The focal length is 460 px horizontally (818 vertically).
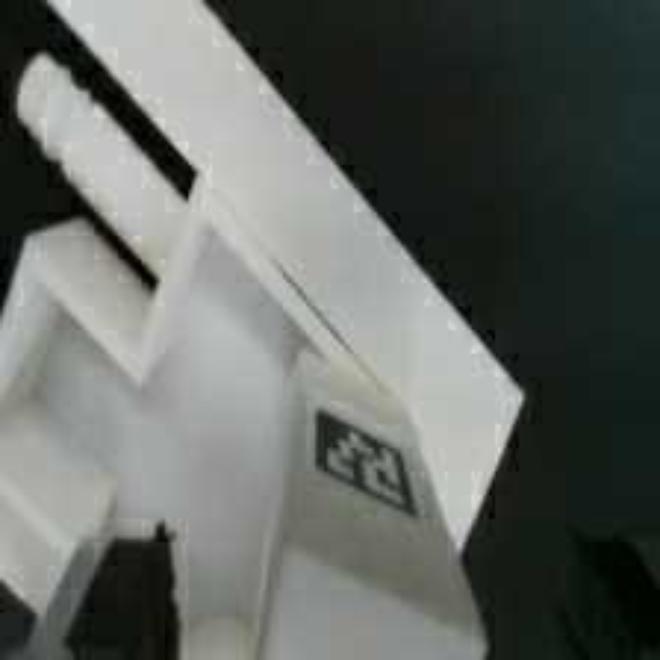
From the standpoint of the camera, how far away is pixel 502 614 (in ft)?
0.541

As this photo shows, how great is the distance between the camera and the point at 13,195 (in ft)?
0.462

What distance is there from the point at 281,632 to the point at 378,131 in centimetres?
10.0

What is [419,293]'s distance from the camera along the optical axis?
118mm

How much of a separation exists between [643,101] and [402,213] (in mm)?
78

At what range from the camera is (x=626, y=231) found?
150 millimetres

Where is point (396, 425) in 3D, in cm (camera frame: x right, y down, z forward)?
(1.5, 1.4, 11.0)

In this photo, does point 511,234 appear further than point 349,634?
Yes

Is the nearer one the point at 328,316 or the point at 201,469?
the point at 328,316

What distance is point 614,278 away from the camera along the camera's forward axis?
0.499 feet

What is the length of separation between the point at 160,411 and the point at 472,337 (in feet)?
0.320

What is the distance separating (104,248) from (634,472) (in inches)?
7.03

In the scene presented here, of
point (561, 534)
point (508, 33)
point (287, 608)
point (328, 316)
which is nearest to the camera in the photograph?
point (287, 608)

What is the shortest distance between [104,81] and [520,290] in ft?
0.435

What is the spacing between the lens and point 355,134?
14.3cm

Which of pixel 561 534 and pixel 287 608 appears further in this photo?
pixel 561 534

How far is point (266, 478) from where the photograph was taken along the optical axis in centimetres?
15.4

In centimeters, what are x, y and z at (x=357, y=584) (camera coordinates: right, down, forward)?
(0.3, 2.0, 6.4)

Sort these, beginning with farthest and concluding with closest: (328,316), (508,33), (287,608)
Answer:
(508,33), (328,316), (287,608)

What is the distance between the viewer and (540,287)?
0.497ft

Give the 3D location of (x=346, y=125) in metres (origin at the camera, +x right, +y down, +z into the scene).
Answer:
(0.003, -0.034, 0.142)

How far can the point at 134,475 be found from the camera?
15.3 cm
